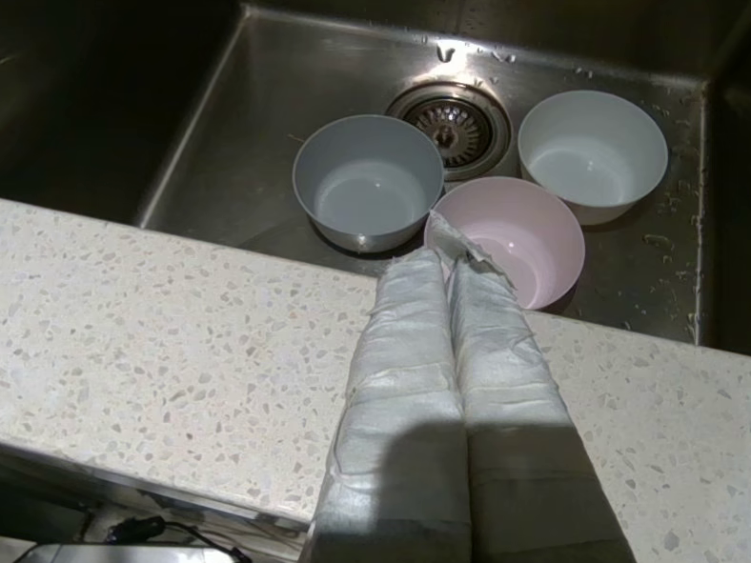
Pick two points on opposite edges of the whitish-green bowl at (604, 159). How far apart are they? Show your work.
Physical size ~ 12.0 cm
Edge pixels: (539, 102), (645, 195)
Size in pixels = sqrt((645 - 539)**2 + (195 - 102)**2) = 141 px
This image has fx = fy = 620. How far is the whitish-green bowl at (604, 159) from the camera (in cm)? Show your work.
Distance from the camera = focal length * physical size / size in pixels = 620 * 12.0 / 141 = 52.8 cm
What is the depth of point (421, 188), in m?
0.52
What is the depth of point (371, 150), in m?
0.53
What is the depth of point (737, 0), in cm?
48.9
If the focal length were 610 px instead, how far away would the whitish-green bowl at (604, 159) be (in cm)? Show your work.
Distance from the camera = focal length * physical size / size in pixels = 610 * 12.0 / 141 = 51.9 cm
